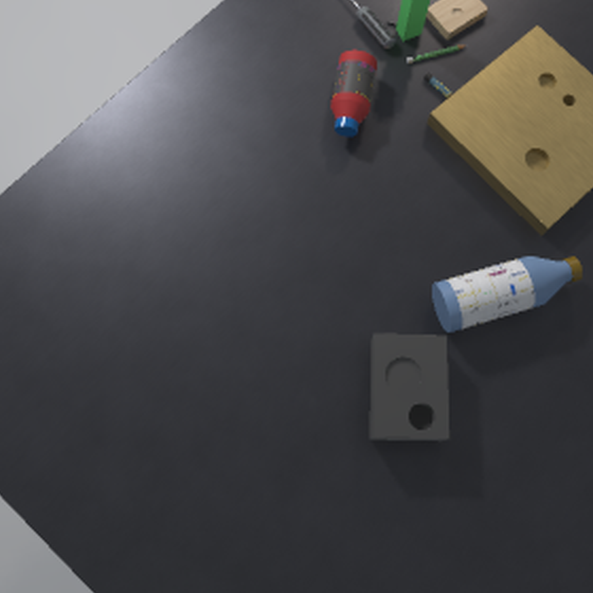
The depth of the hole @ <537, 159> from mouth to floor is 1.4 centimetres.
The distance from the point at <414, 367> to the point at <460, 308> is 8.8 centimetres.
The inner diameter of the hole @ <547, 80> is 2.5 centimetres.
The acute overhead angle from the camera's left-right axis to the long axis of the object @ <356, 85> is 80 degrees.
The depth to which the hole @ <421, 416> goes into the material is 1.8 centimetres.
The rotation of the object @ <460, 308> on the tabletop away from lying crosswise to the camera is 16 degrees.
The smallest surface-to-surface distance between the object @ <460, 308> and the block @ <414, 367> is 1.0 centimetres.
